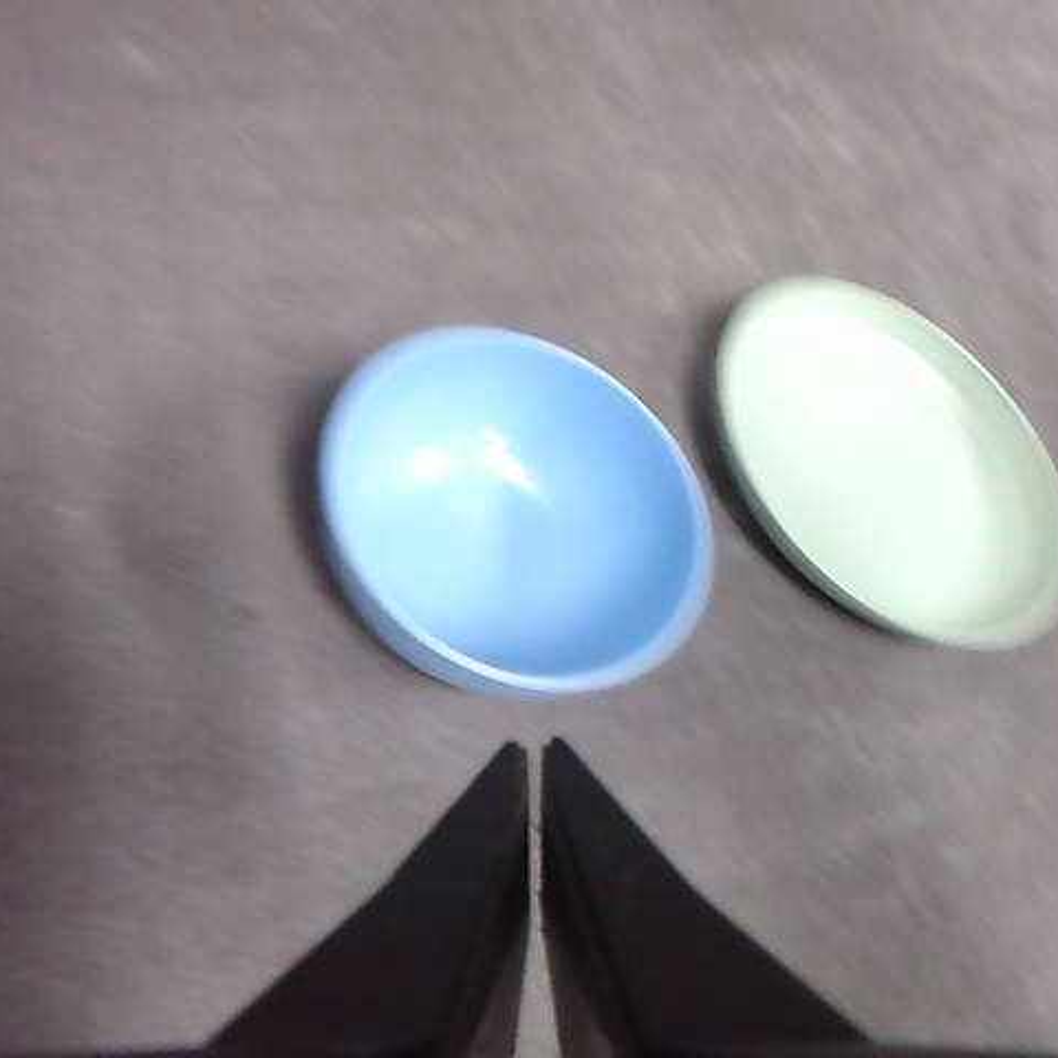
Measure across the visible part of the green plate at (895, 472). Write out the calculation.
True span ~ 20.9 cm
Edge pixels: (735, 312), (1050, 627)
Span in the image = sqrt((1050 - 735)**2 + (627 - 312)**2) = 445 px
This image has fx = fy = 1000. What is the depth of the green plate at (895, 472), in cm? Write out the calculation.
Distance from the camera = focal length * true span / span in the image = 1000 * 20.9 / 445 = 47.0 cm
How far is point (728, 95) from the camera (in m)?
0.612
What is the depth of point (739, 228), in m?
0.552
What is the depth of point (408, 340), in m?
0.418
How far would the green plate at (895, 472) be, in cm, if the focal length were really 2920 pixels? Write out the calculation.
Distance from the camera = focal length * true span / span in the image = 2920 * 20.9 / 445 = 137.1 cm
